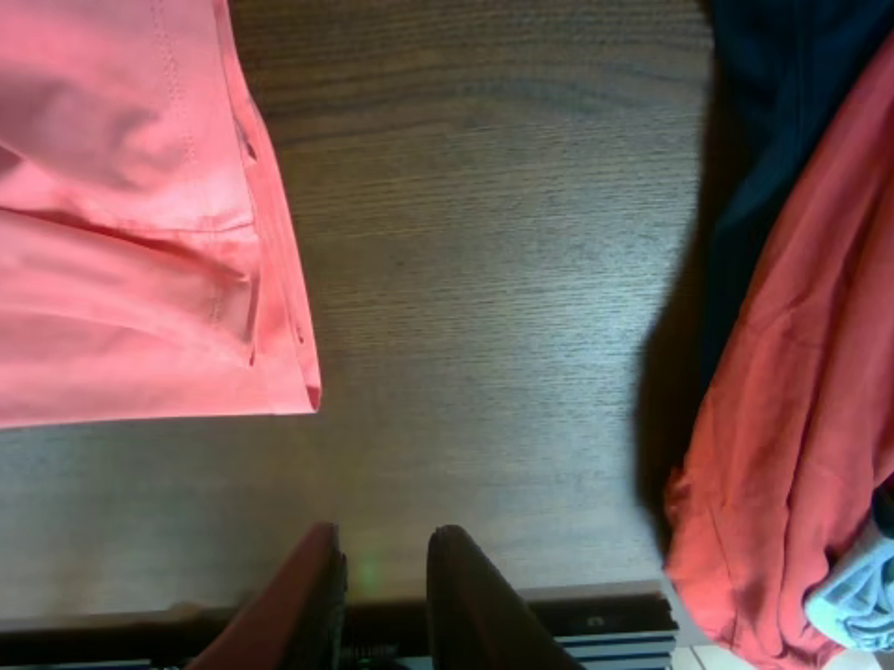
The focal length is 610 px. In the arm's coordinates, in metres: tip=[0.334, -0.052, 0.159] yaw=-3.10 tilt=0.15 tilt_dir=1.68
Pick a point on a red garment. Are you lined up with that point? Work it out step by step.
Red garment: pixel (848, 365)
Spot straight below the gripper: (380, 186)
Offset right in the picture ≈ 0.177 m
Offset up in the picture ≈ -0.052 m
Picture right, in the arm's axes = (cos(yaw), sin(yaw)) = (cos(-3.10), sin(-3.10)) = (-0.999, -0.042)
Picture up, in the arm's axes = (-sin(yaw), cos(yaw)) = (0.042, -0.999)
Move = offset right × picture right + offset up × picture up = 0.177 × (-0.999, -0.042) + (-0.052) × (0.042, -0.999) = (-0.179, 0.045) m
Target = tip + move = (0.334, -0.052) + (-0.179, 0.045) = (0.155, -0.007) m
Length of the move = √((-0.179)² + 0.045²) = 0.185 m
Lined up (within 0.02 m)? 0.185 ≥ 0.02, so no
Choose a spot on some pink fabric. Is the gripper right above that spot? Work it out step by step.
Pink fabric: pixel (45, 267)
Spot straight below the gripper: (380, 186)
Offset right in the picture ≈ -0.143 m
Offset up in the picture ≈ -0.035 m
Picture right, in the arm's axes = (cos(yaw), sin(yaw)) = (cos(-3.10), sin(-3.10)) = (-0.999, -0.042)
Picture up, in the arm's axes = (-sin(yaw), cos(yaw)) = (0.042, -0.999)
Move = offset right × picture right + offset up × picture up = -0.143 × (-0.999, -0.042) + (-0.035) × (0.042, -0.999) = (0.141, 0.041) m
Target = tip + move = (0.334, -0.052) + (0.141, 0.041) = (0.475, -0.011) m
Length of the move = √(0.141² + 0.041²) = 0.147 m
Lined up (within 0.02 m)? 0.147 ≥ 0.02, so no
